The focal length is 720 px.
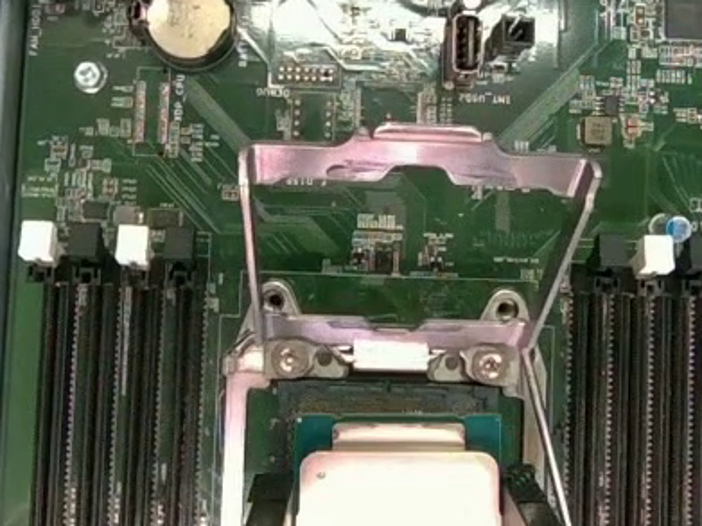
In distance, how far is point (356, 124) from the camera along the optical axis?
17.1 centimetres

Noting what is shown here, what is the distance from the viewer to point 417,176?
171 mm

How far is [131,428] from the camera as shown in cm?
16.8

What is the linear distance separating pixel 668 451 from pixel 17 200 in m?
0.165

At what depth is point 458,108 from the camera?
0.563 ft

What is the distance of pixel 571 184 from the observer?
0.122 metres

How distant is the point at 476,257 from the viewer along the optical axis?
0.565ft

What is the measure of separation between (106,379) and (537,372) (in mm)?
101

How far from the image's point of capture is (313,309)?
0.171m

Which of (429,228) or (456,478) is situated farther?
(429,228)

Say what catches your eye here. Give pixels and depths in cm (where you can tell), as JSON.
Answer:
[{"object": "circuit board", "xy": [322, 4], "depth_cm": 17.0}, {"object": "cpu cover", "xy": [403, 149]}]

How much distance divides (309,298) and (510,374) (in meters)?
0.050

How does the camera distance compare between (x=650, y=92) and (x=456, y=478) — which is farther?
(x=650, y=92)

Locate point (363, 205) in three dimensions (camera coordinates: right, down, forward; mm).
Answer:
(3, -14, 171)

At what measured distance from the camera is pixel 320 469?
149 mm

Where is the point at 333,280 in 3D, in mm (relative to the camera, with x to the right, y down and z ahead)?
(-4, 4, 171)

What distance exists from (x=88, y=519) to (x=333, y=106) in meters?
0.112
